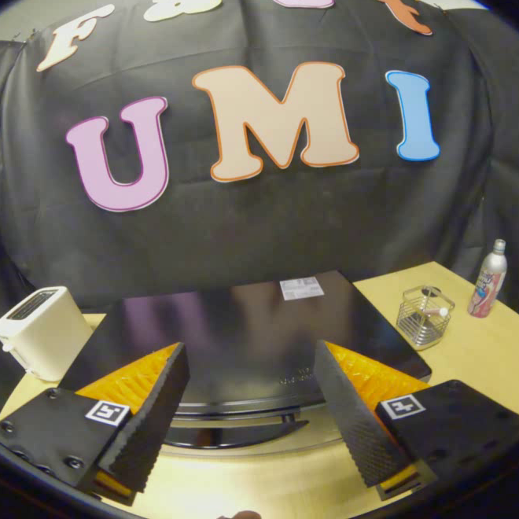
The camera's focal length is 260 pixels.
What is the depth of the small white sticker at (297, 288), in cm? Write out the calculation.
True size ≈ 4.7 cm
Opposite edges: (282, 291), (320, 285)
Size in the image = √((320 − 282)² + (291 − 285)²) = 38 px
Distance from the camera = focal length × true size ÷ size in the image = 260 × 4.7 ÷ 38 = 32.2 cm
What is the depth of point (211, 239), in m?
0.609
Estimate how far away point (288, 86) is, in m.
0.475
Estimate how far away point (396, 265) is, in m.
0.677
